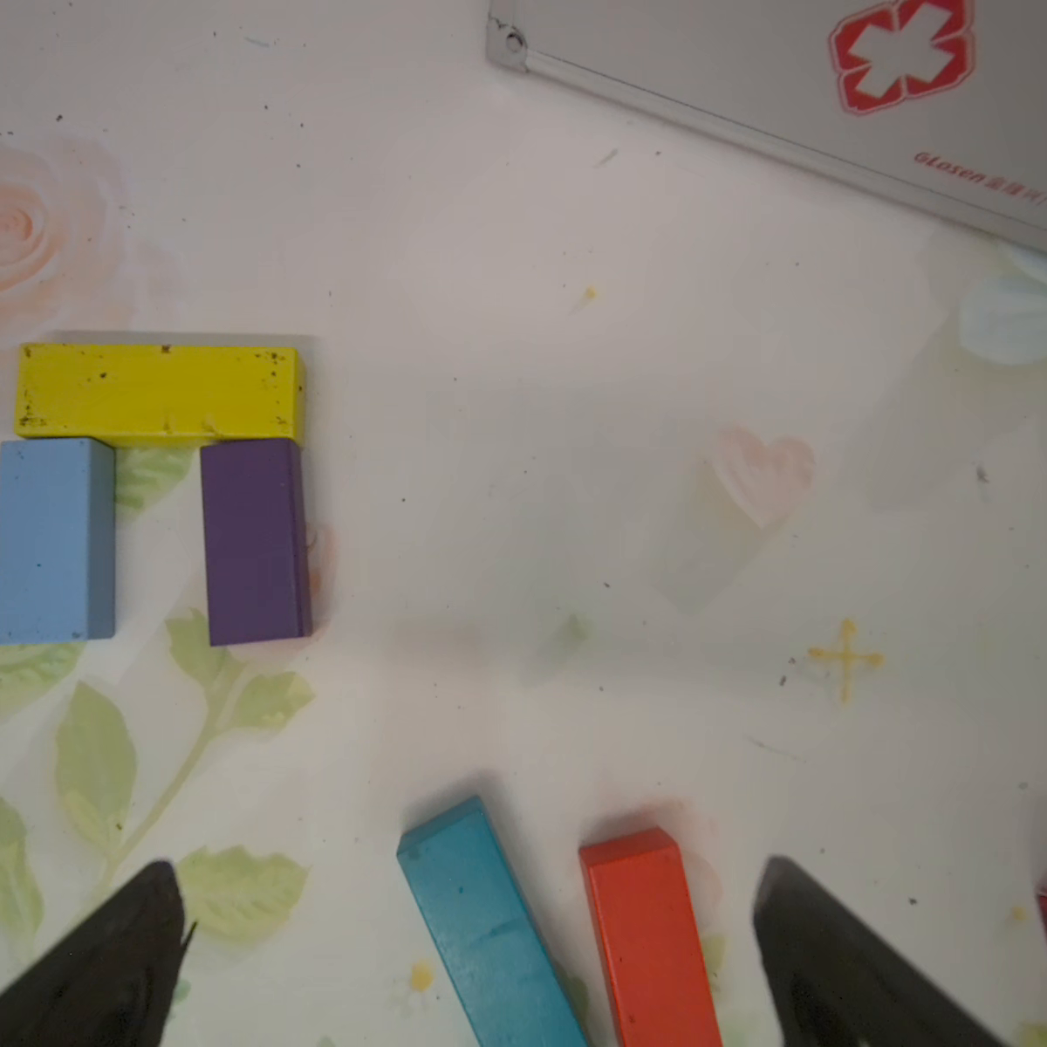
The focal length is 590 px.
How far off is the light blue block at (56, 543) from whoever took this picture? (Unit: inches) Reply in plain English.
The z-distance from the camera to the light blue block at (56, 543) is 7.2 inches.
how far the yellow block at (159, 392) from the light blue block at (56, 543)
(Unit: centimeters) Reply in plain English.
The segment joining the yellow block at (159, 392) and the light blue block at (56, 543) has a length of 5.4 centimeters.
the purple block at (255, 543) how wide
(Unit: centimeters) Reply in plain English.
A grasp on the purple block at (255, 543) requires a jaw opening of about 3.1 centimeters.
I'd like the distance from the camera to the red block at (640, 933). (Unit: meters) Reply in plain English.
The red block at (640, 933) lies at roughly 0.179 meters from the camera.
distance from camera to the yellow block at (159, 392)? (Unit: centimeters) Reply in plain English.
The range from the camera to the yellow block at (159, 392) is 18.8 centimeters.
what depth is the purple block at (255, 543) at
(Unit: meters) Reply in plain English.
The estimated depth of the purple block at (255, 543) from the camera is 0.185 meters.
